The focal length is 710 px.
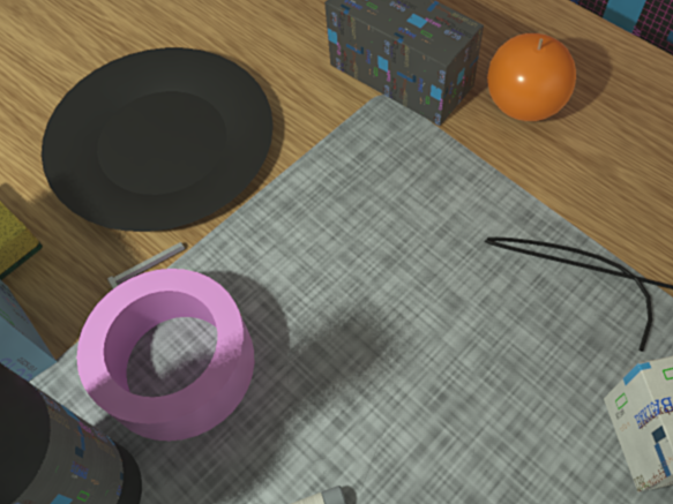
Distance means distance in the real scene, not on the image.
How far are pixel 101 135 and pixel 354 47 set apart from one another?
0.763ft

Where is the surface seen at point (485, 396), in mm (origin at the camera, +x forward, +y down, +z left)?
(505, 104, -107)

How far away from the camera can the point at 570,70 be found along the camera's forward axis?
57.0 cm

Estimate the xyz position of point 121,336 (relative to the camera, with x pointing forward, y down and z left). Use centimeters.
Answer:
(51.7, 6.0, 15.2)

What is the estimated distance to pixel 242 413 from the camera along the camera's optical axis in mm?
511

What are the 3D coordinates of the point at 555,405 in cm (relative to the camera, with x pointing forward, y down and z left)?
(49.9, 11.0, -15.7)

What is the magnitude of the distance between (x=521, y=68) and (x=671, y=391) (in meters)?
0.281

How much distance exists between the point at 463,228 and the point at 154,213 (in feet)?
0.817

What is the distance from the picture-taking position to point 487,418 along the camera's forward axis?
1.633ft

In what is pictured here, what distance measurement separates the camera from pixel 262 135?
1.994 feet

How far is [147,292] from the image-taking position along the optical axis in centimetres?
50.7

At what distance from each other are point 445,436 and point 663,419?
0.148 m

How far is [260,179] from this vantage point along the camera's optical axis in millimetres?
604

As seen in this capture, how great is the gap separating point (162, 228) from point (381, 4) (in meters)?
0.257

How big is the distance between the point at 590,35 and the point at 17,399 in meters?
0.576

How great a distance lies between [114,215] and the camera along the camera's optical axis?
58.0 centimetres

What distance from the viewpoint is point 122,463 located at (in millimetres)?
463

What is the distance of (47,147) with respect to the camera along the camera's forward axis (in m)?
0.613
